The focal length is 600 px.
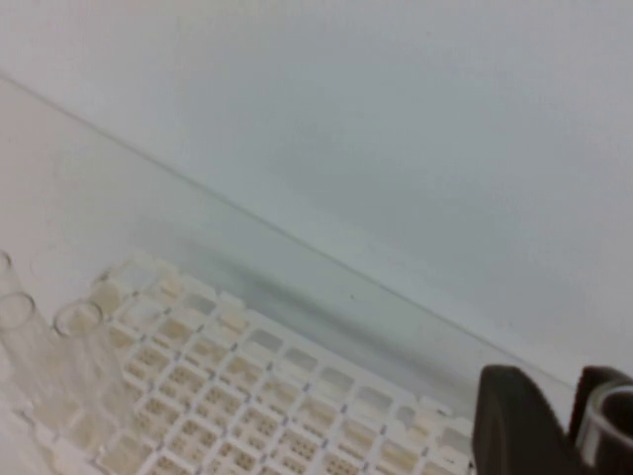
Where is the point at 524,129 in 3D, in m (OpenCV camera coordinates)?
(0.095, -0.051, 0.265)

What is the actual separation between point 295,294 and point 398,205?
8.3 cm

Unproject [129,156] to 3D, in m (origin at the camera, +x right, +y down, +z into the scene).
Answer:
(-0.136, -0.066, 0.454)

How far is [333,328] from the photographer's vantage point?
1.138ft

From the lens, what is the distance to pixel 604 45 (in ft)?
0.74

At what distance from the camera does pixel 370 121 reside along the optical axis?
312 mm

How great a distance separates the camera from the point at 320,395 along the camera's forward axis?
1.011 feet

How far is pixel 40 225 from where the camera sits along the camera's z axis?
15.97 inches

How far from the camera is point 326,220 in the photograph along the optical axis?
377 millimetres

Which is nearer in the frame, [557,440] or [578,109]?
[557,440]

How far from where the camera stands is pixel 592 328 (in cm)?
31.0

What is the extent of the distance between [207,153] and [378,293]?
6.26 inches

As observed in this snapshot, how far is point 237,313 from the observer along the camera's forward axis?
0.34m

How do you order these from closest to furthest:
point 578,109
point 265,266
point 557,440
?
point 557,440 < point 578,109 < point 265,266

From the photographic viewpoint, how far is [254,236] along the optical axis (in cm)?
39.7

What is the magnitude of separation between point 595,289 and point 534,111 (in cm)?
9.9

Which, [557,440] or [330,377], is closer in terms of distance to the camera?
[557,440]

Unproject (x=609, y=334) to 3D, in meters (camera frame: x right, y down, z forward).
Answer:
(0.153, 0.046, 0.307)

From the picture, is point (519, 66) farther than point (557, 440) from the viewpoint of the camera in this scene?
Yes

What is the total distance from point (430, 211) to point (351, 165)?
0.05m

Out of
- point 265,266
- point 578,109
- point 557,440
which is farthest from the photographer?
point 265,266

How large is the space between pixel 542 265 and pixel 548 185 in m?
0.05

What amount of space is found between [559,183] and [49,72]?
0.39 metres
